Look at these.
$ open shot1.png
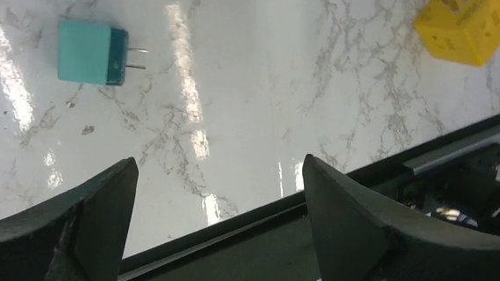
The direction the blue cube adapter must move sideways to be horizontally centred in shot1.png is right.
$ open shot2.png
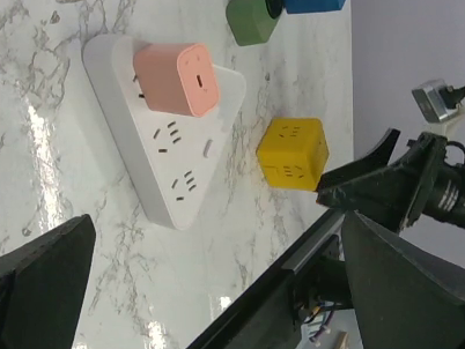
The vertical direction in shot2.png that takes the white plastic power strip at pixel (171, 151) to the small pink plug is up.
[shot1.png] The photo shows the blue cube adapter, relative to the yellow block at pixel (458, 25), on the left.
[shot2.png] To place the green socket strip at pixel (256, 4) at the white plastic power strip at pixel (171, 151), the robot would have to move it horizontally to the left in the image.
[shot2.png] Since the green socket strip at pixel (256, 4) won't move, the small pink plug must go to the right in the image to meet it.
